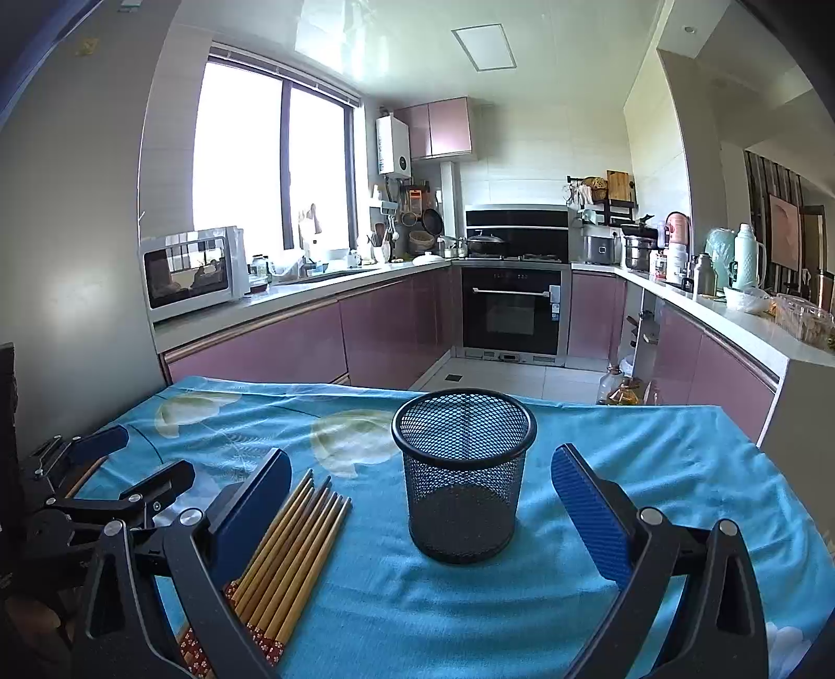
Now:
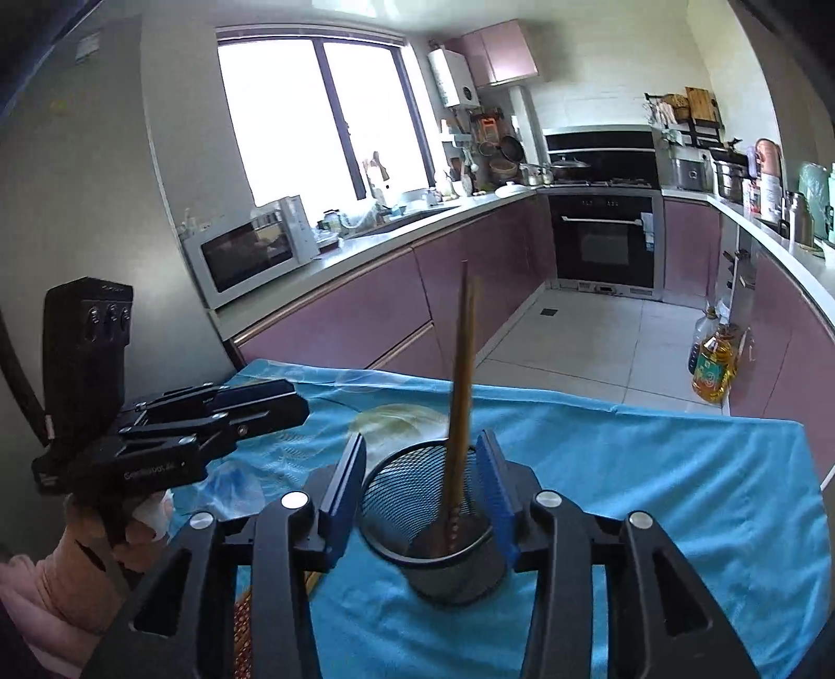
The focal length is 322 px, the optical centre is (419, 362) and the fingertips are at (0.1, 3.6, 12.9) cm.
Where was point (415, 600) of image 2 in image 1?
[435, 564]
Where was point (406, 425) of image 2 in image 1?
[372, 426]
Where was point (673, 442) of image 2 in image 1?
[615, 422]
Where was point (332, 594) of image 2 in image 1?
[342, 583]
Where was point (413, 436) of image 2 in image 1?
[382, 434]
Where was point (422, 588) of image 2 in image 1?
[447, 550]
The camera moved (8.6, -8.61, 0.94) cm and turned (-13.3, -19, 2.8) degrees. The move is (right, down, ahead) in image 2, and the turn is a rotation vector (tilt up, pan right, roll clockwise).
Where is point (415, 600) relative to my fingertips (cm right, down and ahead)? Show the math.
Same point in image 1: (435, 564)
Lens distortion: large, but it has little effect on this depth
Without the rotation = (435, 564) rotated by (13.3, 19, -2.8) degrees = (548, 478)
Parallax in x = 548 - 415 = 133 px
Pixels from centre = 548 - 419 = 129 px
Depth = (focal length * move right - pixels from centre * move ahead) / parallax = (322 * 8.6 - 129 * 0.94) / 133 = (2769.2 - 121.26) / 133 = 2647.94 / 133 = 19.9 cm
Right of the camera ≈ -0.3 cm
Down from the camera ≈ 18.5 cm
From the fingertips = (right, down, depth) - fingertips = (-0.3, 18.5, 19.9) - (0.1, 3.6, 12.9) = (-0.4, 14.9, 7.0) cm
Is that point where the fingertips would close? no
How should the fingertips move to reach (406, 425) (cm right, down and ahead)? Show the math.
Same point in image 1: (372, 426)
Lens distortion: small
Without the rotation = (372, 426) rotated by (13.3, 19, -2.8) degrees = (481, 350)
Parallax in x = 481 - 406 = 75 px
Pixels from centre = 481 - 419 = 62 px
Depth = (focal length * move right - pixels from centre * move ahead) / parallax = (322 * 8.6 - 62 * 0.94) / 75 = (2769.2 - 58.28) / 75 = 2710.92 / 75 = 36.1 cm
Right of the camera ≈ -1.4 cm
Down from the camera ≈ 7.3 cm
From the fingertips = (right, down, depth) - fingertips = (-1.4, 7.3, 36.1) - (0.1, 3.6, 12.9) = (-1.5, 3.7, 23.2) cm
Is that point where the fingertips would close? no
